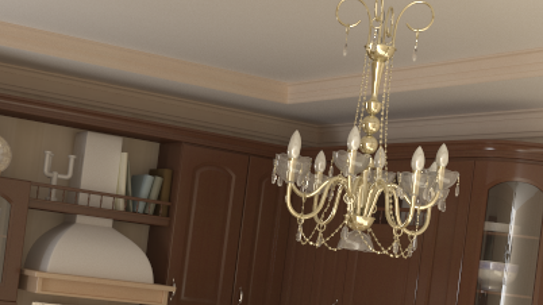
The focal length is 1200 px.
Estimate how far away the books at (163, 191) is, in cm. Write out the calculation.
Opposite edges: (160, 167), (160, 216)
Real size ≈ 26.4 cm
Apparent size = 216 - 167 = 49 px
Distance = focal length · real size / apparent size = 1200 · 26.4 / 49 = 646.5 cm
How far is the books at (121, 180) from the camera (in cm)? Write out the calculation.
Opposite edges: (126, 152), (119, 210)
Real size ≈ 31.0 cm
Apparent size = √((126 - 119)² + (210 - 152)²) = 58 px
Distance = focal length · real size / apparent size = 1200 · 31.0 / 58 = 641.4 cm
